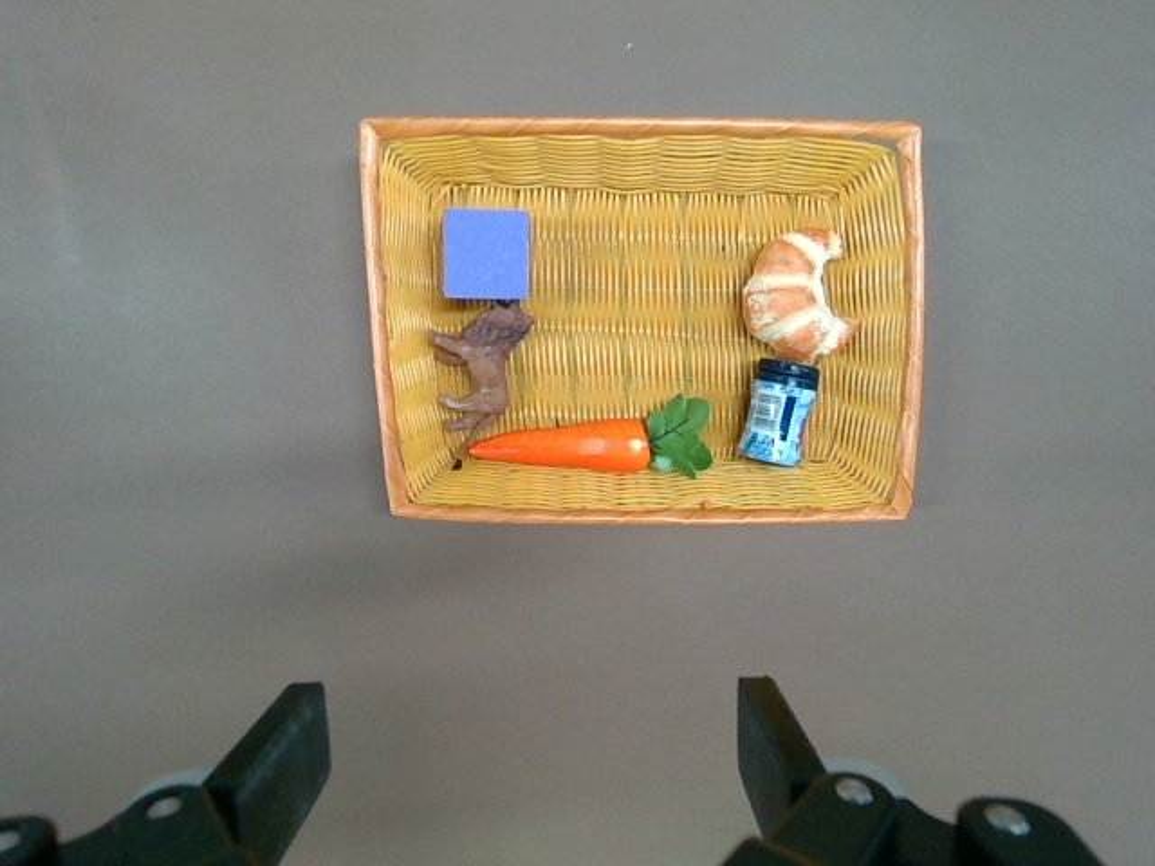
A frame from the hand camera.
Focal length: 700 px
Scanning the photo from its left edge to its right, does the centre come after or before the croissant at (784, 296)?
before

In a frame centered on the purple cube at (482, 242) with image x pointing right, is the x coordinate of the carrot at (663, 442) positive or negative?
positive

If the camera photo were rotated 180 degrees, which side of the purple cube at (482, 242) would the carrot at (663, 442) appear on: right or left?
left

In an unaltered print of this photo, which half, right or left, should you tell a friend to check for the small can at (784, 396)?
right

